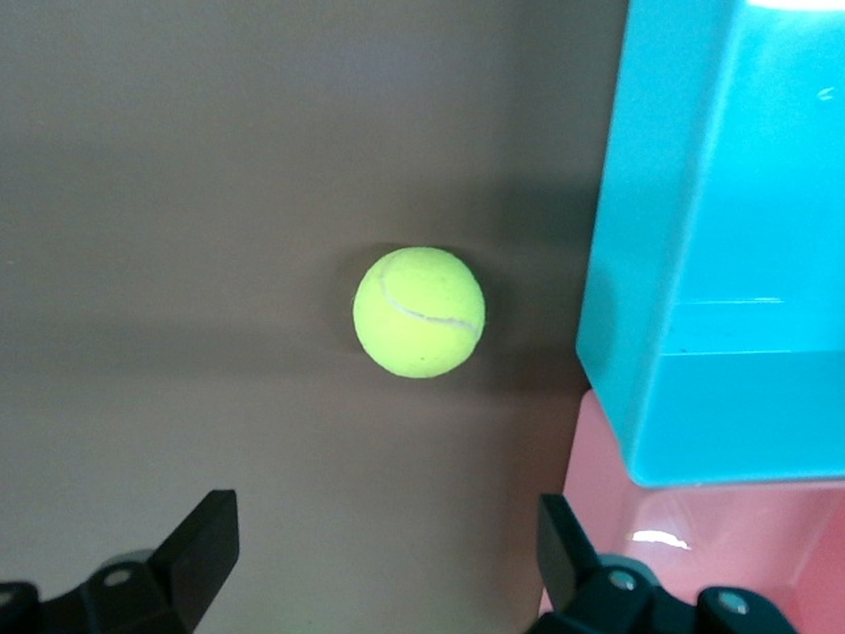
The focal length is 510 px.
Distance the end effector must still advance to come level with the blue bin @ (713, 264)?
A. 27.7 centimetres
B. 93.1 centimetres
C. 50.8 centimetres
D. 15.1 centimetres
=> D.
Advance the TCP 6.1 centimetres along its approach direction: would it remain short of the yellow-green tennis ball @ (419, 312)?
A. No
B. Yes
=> B.
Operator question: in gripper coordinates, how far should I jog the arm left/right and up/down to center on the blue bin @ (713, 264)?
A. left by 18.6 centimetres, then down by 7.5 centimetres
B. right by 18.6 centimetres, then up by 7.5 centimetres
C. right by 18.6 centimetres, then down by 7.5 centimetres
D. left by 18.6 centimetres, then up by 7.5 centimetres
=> B.
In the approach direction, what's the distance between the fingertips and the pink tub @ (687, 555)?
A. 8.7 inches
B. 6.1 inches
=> A.
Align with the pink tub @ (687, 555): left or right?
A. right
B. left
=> A.
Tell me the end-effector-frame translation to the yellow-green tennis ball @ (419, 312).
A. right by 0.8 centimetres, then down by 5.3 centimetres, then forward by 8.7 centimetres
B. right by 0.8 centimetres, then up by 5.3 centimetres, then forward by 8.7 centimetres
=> B.
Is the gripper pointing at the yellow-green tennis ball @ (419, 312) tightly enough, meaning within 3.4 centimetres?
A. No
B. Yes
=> A.
